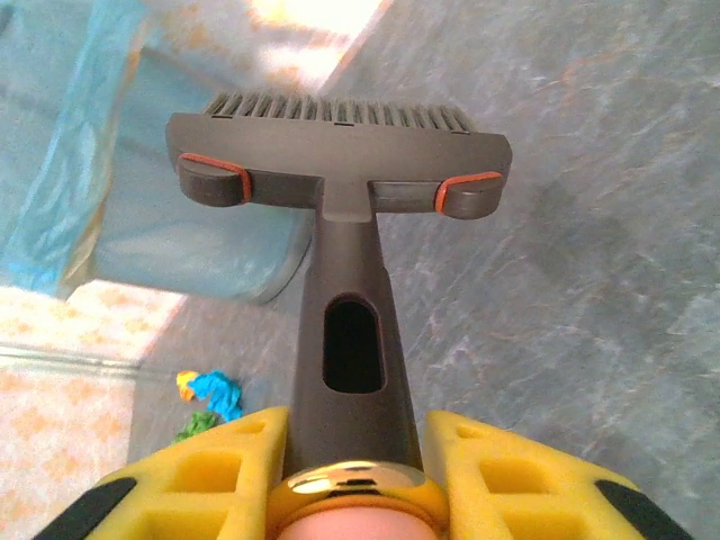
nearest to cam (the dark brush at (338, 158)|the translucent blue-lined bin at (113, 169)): The dark brush.
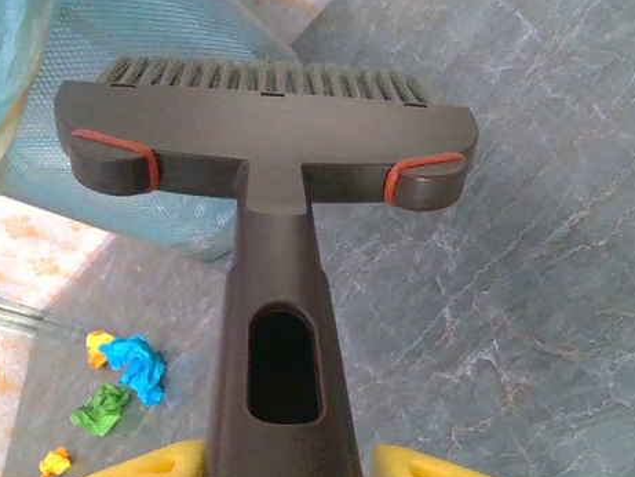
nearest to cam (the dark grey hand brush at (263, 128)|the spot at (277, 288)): The spot at (277, 288).
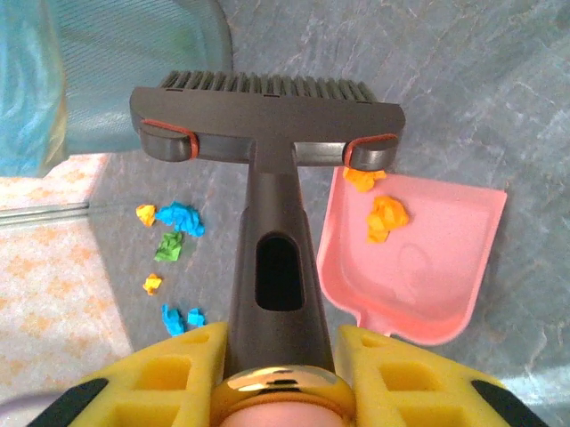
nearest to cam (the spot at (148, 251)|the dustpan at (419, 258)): The dustpan at (419, 258).
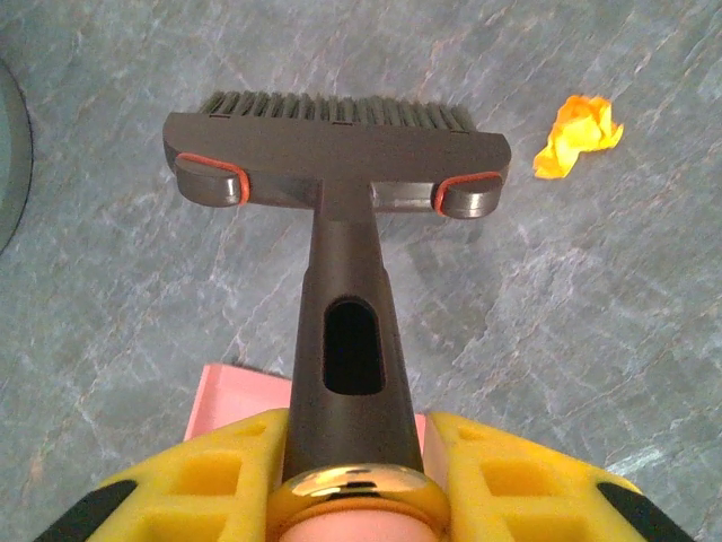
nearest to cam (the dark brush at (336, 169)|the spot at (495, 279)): The dark brush at (336, 169).
